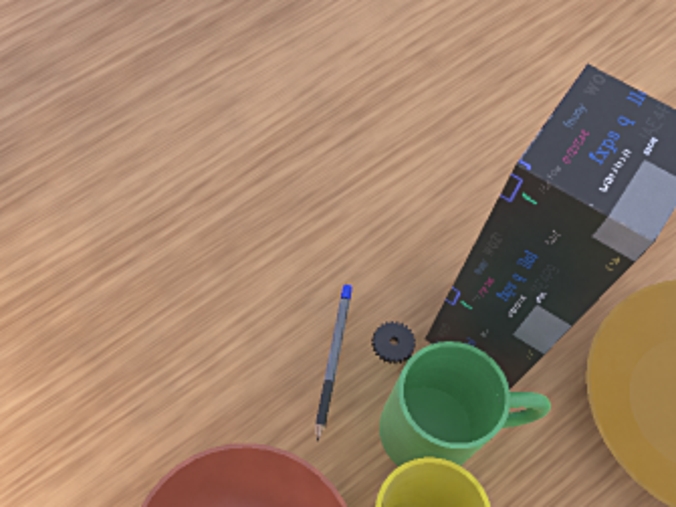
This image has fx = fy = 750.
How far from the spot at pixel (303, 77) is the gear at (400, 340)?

Straight line: 10.1 in.

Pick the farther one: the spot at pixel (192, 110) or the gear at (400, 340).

The spot at pixel (192, 110).

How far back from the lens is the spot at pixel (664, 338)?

About 22.7 in from the camera.

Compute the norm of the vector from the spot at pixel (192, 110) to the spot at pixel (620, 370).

Roughly 15.7 in in a straight line.

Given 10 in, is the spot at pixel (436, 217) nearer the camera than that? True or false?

false

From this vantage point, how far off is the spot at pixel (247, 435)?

Somewhere near 20.4 in.

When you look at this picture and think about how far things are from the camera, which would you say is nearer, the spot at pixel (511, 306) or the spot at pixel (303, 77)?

Going with the spot at pixel (511, 306).

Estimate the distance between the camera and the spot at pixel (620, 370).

Estimated at 22.0 in.

